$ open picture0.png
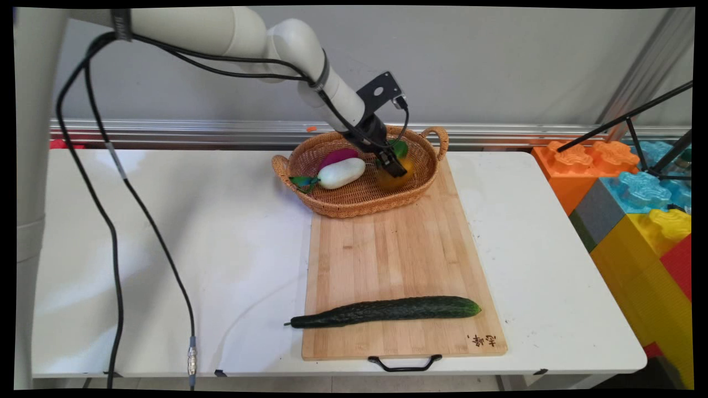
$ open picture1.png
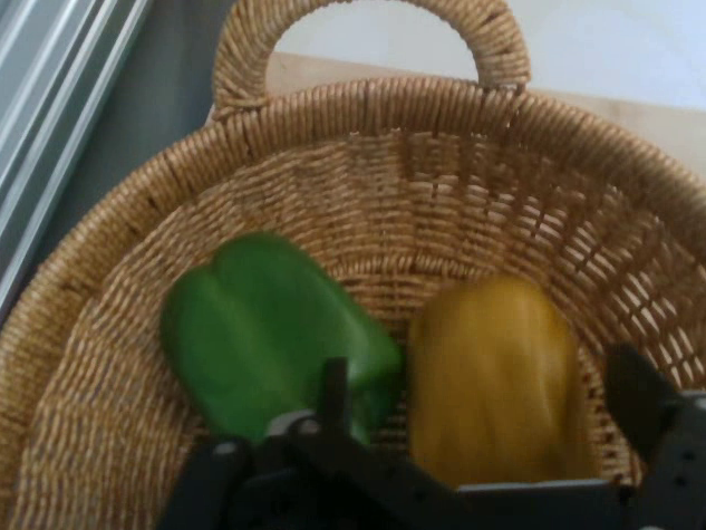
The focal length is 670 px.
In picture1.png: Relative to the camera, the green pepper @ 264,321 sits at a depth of 9.1 inches.
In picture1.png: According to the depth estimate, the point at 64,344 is 9.6 inches from the camera.
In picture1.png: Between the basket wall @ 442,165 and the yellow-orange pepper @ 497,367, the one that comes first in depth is the yellow-orange pepper.
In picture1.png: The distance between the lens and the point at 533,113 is 9.4 inches.
